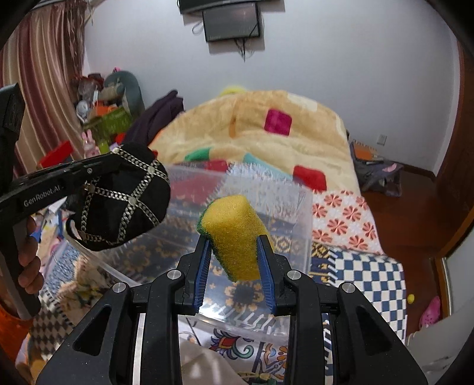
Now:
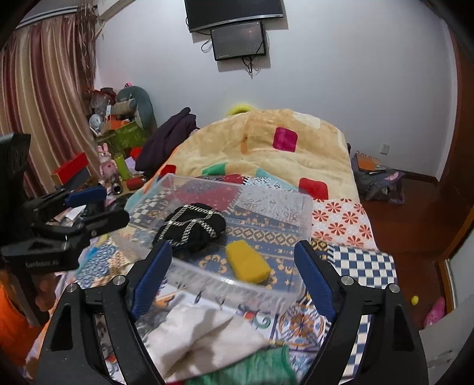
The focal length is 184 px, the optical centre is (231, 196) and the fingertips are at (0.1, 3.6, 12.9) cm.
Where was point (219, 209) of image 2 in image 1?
[197, 201]
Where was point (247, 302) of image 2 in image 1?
[225, 326]
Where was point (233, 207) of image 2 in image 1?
[213, 199]
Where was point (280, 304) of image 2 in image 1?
[266, 330]
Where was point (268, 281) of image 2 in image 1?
[252, 299]
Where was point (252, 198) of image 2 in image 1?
[238, 188]
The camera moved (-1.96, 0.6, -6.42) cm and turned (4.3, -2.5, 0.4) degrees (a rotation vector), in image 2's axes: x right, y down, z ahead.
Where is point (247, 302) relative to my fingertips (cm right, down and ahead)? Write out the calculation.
Match in image 1: (225, 326)
Lens distortion: too large to triangulate
Estimated depth ≈ 19.0 cm
Right of the camera ≈ 1.9 cm
Down from the camera ≈ 12.6 cm
From the fingertips = (right, down, depth) - fingertips = (1.9, 12.6, 19.0) - (0.1, 3.6, 12.9) = (1.8, 9.0, 6.1) cm
Between the fingers? no
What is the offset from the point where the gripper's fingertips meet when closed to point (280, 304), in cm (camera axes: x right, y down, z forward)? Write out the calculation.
Match in image 1: (266, 330)
Lens distortion: too large to triangulate
Estimated depth ≈ 16.3 cm
Right of the camera ≈ 5.1 cm
Down from the camera ≈ 11.4 cm
From the fingertips = (right, down, depth) - fingertips = (5.1, 11.4, 16.3) - (0.1, 3.6, 12.9) = (5.0, 7.8, 3.4) cm
Between the fingers? no
